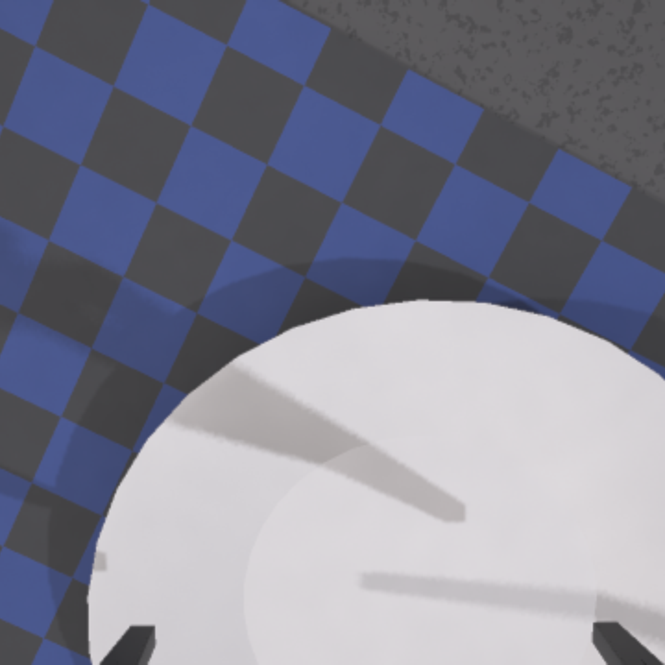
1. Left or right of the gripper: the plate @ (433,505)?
The plate @ (433,505) lies to the gripper's right.
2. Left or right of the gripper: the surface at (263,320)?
The surface at (263,320) lies to the gripper's left.
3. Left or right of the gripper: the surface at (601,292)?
The surface at (601,292) lies to the gripper's right.
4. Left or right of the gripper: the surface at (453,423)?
The surface at (453,423) lies to the gripper's right.
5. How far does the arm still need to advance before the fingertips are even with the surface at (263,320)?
Along where the gripper points, the separation between its tips and the surface at (263,320) is 3.4 cm.
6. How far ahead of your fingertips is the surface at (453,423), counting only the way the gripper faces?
The gripper's remaining advance to be level with the surface at (453,423) is 2.8 cm.
